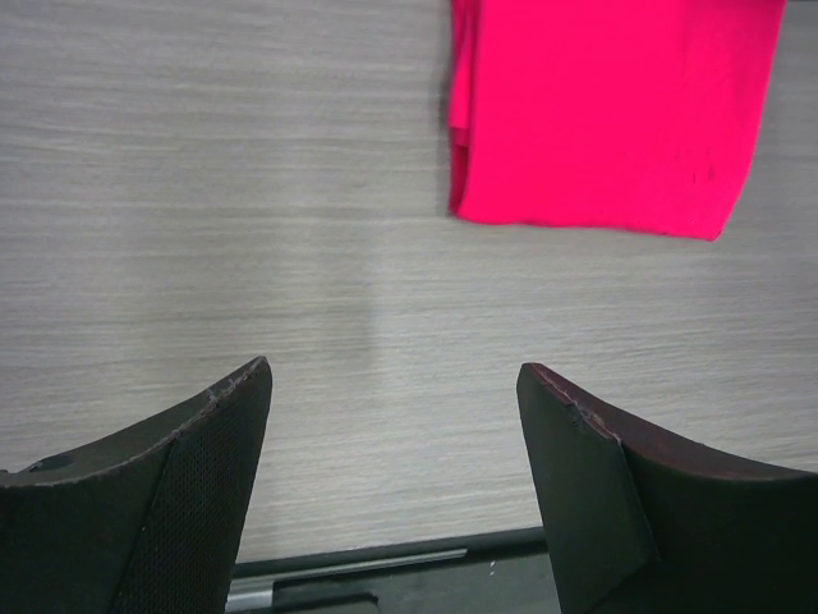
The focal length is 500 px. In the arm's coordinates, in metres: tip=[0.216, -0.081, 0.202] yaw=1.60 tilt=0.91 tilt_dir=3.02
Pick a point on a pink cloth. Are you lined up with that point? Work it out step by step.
Pink cloth: at (609, 114)
Going straight down, the gripper lands at: (346, 341)
Offset right in the image ≈ 0.181 m
Offset up in the image ≈ 0.159 m
Image right, in the arm's axes = (cos(yaw), sin(yaw)) = (cos(1.60), sin(1.60)) = (-0.029, 1.000)
Image up, in the arm's axes = (-sin(yaw), cos(yaw)) = (-1.000, -0.029)
Move = offset right · image right + offset up · image up = 0.181 · (-0.029, 1.000) + 0.159 · (-1.000, -0.029) = (-0.164, 0.176) m
New position = tip + move = (0.216, -0.081) + (-0.164, 0.176) = (0.052, 0.095) m
Length of the move = √((-0.164)² + 0.176²) = 0.241 m
Lined up (within 0.02 m)? 0.241 ≥ 0.02, so no
